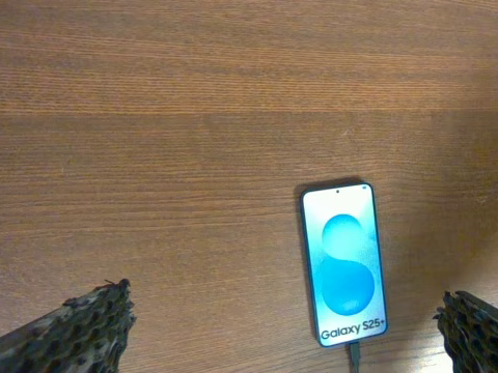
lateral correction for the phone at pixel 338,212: right
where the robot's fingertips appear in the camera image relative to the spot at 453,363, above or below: above
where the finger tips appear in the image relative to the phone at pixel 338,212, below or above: below
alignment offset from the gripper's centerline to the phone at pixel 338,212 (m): right 0.046, then down 0.096
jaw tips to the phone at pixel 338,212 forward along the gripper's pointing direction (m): 0.215
